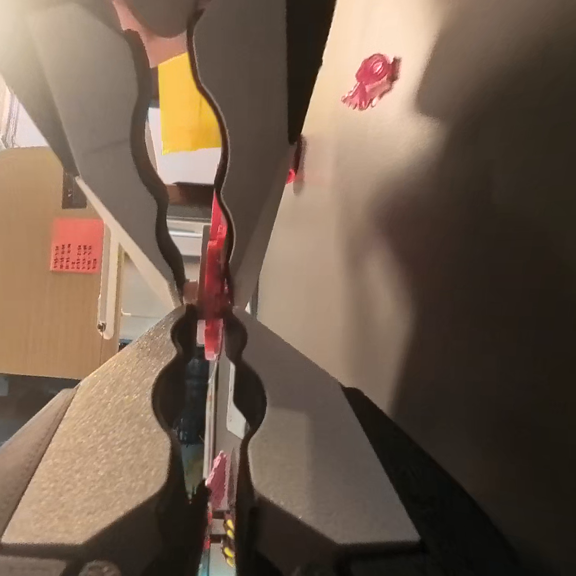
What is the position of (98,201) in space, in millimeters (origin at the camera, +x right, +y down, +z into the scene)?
(-62, -27, 129)

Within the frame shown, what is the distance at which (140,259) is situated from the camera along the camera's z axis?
0.142 metres

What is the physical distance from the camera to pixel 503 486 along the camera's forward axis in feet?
0.262

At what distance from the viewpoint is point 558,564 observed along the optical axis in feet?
0.221

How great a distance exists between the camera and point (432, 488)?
7.5cm

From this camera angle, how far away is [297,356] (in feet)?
0.352

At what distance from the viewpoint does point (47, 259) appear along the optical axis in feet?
1.875

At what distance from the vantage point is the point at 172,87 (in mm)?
526

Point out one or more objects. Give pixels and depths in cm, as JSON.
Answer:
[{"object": "yellow bin", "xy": [187, 110], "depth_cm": 56.5}]

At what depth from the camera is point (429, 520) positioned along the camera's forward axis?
68mm

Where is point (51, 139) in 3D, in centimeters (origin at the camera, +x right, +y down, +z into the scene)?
(-7.1, -4.3, 11.9)
